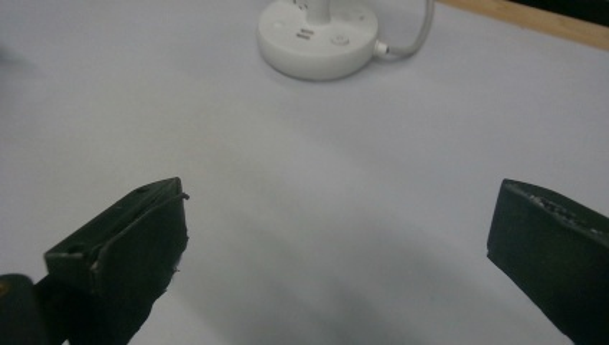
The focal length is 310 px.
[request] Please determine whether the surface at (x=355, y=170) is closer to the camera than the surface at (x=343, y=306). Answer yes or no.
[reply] No.
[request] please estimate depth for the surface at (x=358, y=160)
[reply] About 0.238 m.
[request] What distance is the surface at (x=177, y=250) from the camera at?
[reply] About 0.080 m.
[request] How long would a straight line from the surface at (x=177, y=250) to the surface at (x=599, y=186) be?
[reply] About 0.287 m.
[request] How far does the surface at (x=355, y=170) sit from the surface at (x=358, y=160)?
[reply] About 0.010 m.
